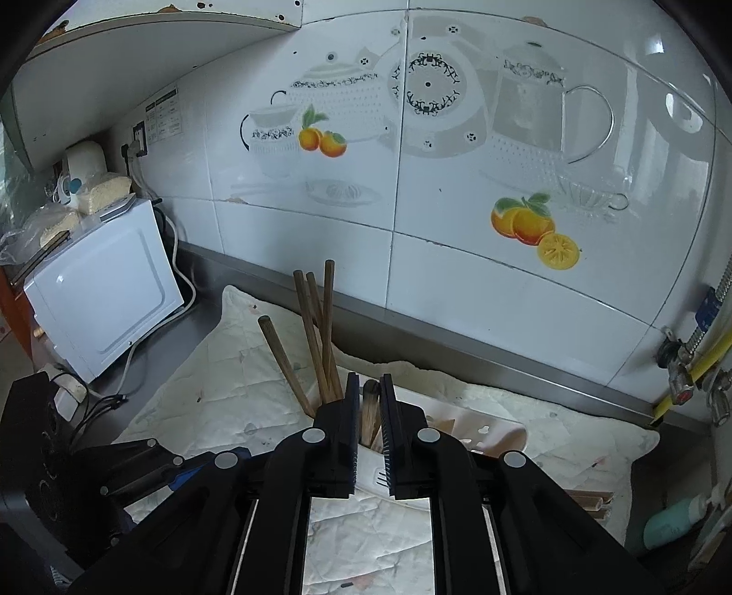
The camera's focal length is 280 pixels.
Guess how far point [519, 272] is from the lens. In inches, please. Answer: 10 in.
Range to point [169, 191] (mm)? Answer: Roughly 465 mm.
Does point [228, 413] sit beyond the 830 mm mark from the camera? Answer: No.
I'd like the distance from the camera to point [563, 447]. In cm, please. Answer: Close to 30 cm.
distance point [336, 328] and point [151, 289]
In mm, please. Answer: That's roughly 386 mm.
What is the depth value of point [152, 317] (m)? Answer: That's 0.46 m.
